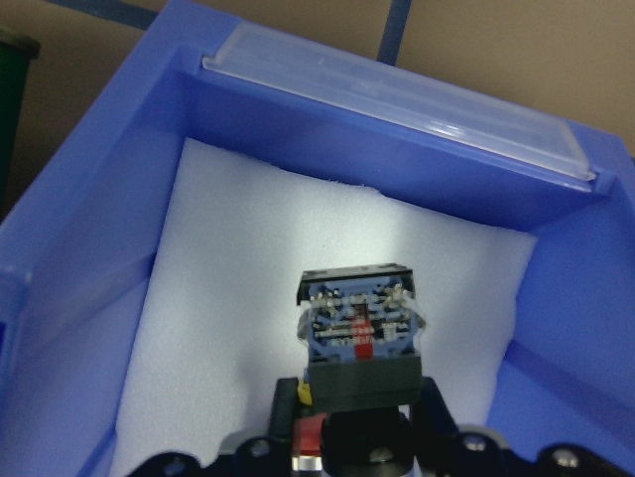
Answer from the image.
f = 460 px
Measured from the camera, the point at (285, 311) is 21.3cm away.
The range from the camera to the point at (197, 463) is 10.6cm.
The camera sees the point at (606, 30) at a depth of 24.9cm.
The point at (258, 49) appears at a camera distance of 17.5cm.
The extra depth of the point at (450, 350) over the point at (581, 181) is 4.0cm.
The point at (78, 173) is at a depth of 11.7cm.
